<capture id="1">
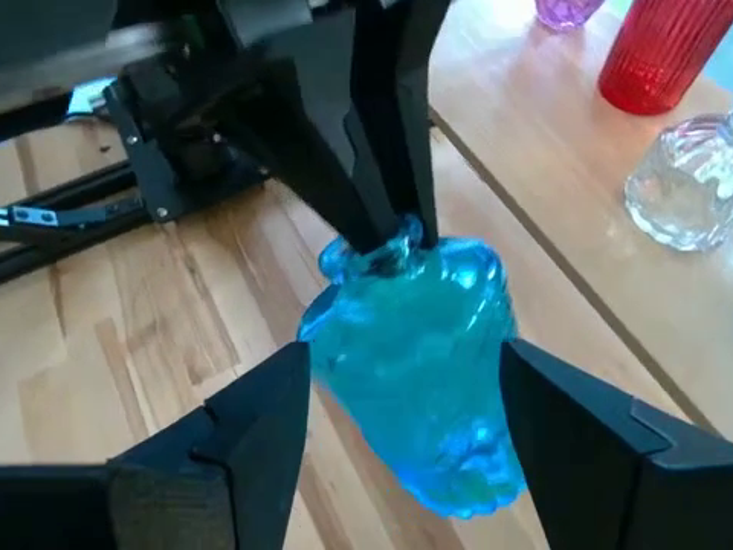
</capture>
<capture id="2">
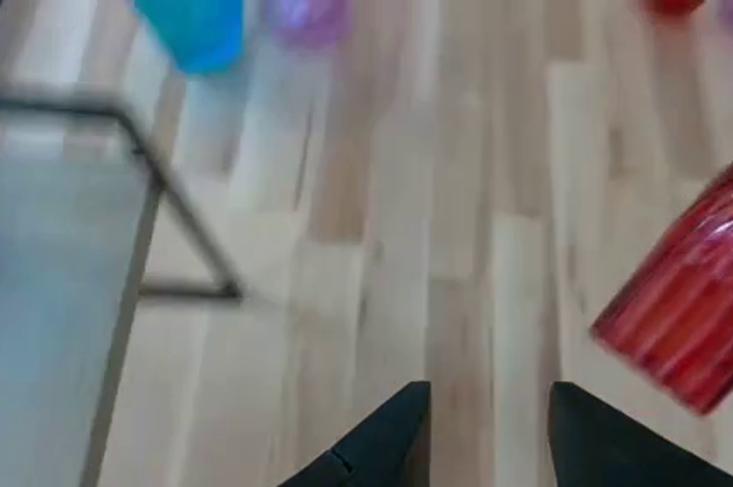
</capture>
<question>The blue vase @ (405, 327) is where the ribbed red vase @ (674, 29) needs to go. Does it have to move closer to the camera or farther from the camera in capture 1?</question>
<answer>Closer.</answer>
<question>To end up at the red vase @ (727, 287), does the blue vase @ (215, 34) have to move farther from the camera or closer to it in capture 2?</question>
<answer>Closer.</answer>
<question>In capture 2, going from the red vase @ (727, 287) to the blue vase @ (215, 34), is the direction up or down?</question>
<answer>Up.</answer>
